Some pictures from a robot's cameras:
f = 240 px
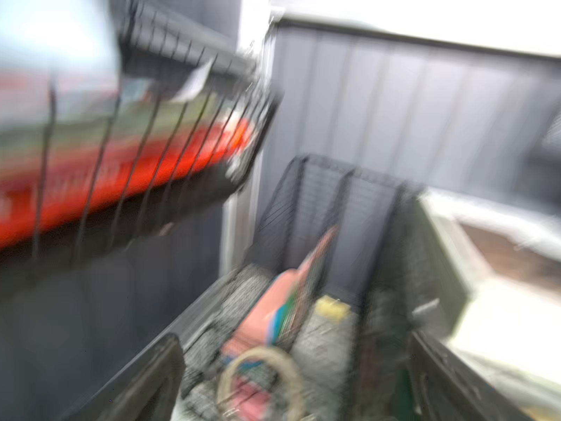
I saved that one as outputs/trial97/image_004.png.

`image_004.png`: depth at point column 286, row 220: 50.6 centimetres
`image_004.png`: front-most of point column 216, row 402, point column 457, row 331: point column 457, row 331
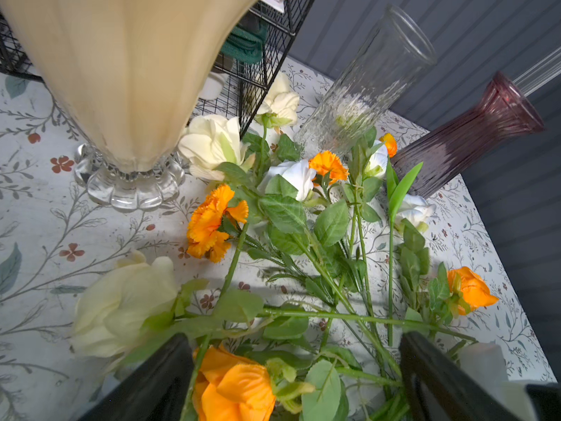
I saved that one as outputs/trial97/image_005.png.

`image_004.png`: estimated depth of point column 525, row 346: 14.2 centimetres
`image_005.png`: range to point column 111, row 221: 22.1 centimetres
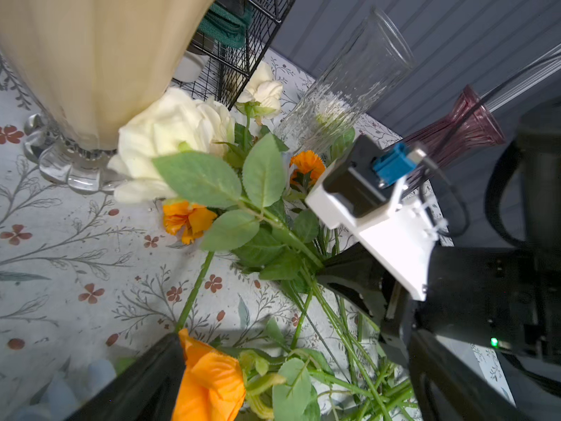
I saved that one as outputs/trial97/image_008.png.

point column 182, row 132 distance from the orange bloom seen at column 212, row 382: 15.1 centimetres
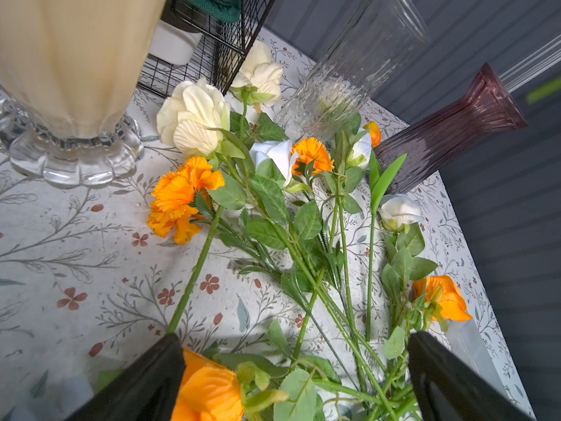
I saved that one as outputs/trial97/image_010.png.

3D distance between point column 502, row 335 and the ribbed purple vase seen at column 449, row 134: 49.2 centimetres
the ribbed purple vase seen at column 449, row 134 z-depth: 33.7 centimetres
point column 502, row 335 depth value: 51.5 centimetres
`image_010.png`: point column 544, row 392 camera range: 45.0 centimetres
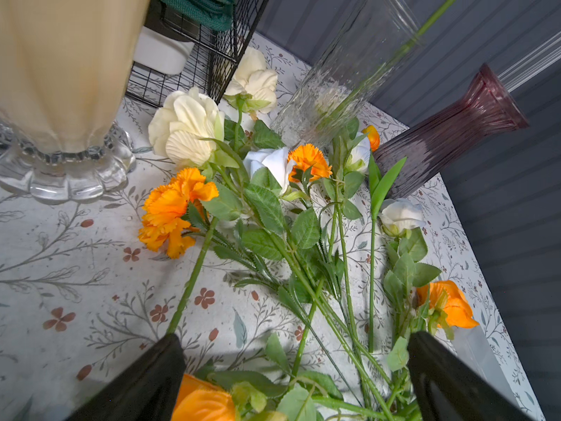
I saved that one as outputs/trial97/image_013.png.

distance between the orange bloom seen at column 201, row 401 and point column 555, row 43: 88.7 centimetres
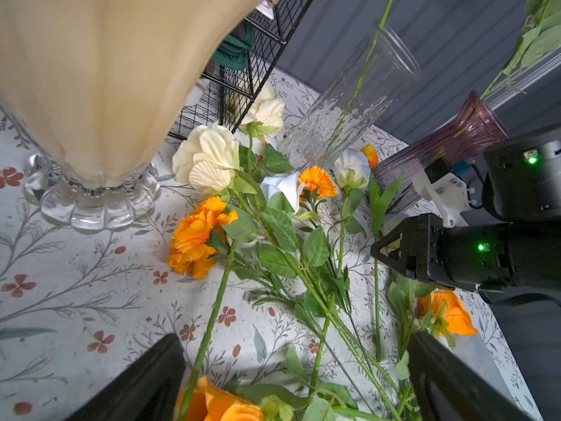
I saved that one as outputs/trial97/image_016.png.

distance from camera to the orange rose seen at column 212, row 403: 14.4 centimetres
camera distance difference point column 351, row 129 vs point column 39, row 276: 12.3 centimetres
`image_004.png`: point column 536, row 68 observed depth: 28.8 centimetres
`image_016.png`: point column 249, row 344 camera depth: 22.4 centimetres
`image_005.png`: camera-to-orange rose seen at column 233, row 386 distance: 15.7 centimetres
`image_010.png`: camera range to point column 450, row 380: 6.7 centimetres
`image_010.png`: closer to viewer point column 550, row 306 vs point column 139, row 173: point column 139, row 173
